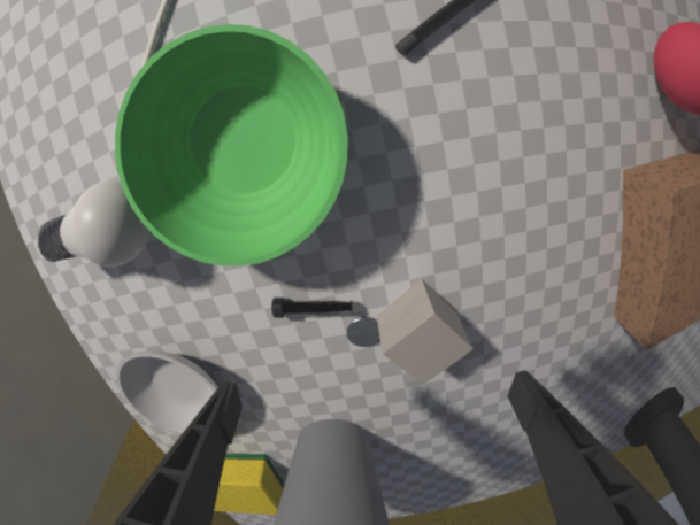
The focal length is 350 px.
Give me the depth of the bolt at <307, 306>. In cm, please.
The depth is 19.8 cm.
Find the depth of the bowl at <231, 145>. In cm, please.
It's 16.0 cm away.
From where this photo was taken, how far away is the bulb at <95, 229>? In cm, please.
It's about 13.5 cm away.
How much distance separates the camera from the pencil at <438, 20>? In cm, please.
13.2 cm.
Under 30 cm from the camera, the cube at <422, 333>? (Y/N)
Y
